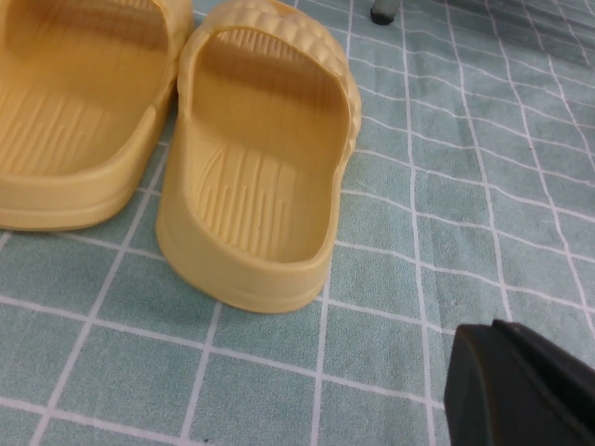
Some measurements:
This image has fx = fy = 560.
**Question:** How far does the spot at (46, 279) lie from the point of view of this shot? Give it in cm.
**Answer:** 22.8

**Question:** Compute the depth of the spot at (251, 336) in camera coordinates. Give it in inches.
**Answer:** 9.3

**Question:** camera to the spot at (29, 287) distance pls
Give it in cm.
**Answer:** 22.3

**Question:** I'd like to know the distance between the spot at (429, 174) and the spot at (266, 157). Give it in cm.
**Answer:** 11.1

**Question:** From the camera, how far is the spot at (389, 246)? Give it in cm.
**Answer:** 29.6

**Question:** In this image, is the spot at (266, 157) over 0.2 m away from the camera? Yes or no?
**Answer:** Yes.

